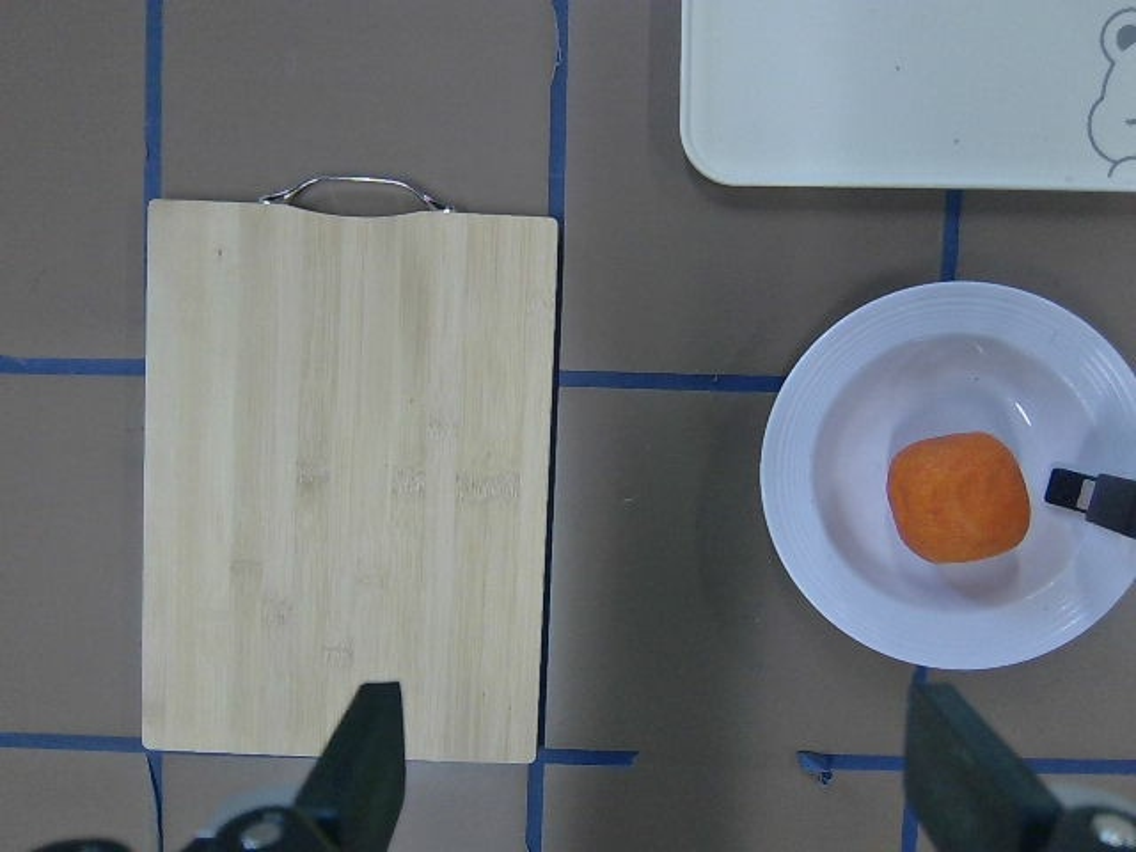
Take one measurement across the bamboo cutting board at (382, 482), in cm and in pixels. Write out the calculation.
Physical size ≈ 24.1 cm
Opposite edges: (147, 474), (546, 489)
Size in the image = sqrt((546 - 147)^2 + (489 - 474)^2) = 399 px
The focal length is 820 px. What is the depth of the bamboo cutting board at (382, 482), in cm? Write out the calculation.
Depth = focal length * physical size / size in the image = 820 * 24.1 / 399 = 49.5 cm
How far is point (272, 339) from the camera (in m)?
0.492
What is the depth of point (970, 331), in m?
0.479
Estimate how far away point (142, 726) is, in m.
0.510
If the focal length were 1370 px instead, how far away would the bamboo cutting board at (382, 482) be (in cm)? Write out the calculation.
Depth = focal length * physical size / size in the image = 1370 * 24.1 / 399 = 82.7 cm
